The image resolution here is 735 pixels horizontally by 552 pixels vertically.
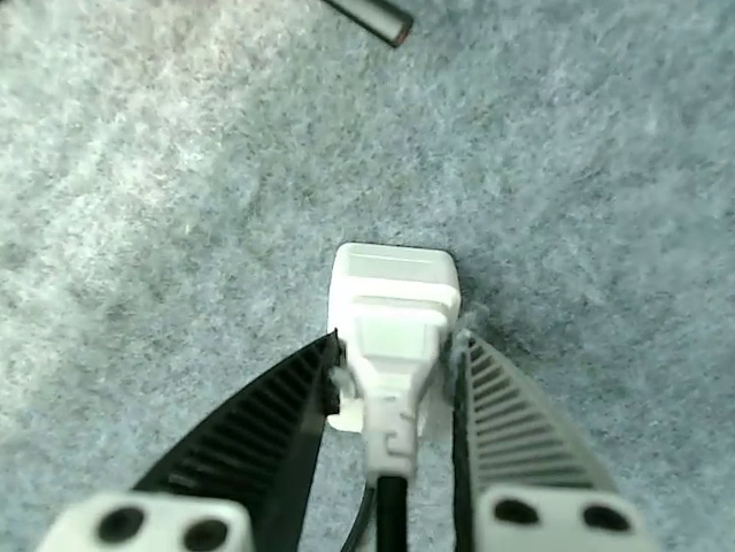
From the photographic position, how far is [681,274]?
12.1cm

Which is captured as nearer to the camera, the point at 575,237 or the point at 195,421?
the point at 575,237

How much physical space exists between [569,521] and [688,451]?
0.109 meters

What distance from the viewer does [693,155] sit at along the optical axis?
10.5 cm

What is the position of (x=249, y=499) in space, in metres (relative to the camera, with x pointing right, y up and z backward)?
(-0.018, -0.034, -0.080)

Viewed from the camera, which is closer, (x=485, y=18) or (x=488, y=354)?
(x=485, y=18)

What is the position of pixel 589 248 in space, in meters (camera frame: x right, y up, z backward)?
(0.050, 0.006, -0.118)

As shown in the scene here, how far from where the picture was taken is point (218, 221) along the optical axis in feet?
0.379

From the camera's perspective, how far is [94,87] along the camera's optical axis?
10.0cm

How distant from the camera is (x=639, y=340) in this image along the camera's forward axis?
133mm

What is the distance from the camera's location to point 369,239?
11.7 cm

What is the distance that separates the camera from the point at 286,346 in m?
0.137

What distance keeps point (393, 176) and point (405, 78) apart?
20 mm

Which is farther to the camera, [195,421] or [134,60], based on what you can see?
[195,421]

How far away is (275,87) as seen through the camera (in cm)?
9.9

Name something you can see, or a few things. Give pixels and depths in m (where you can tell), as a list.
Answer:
- white socket block [393, 270]
- black cord [391, 519]
- white plug [393, 373]: 0.109 m

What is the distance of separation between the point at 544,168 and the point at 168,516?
0.092 m

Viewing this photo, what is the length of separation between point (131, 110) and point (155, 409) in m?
0.088
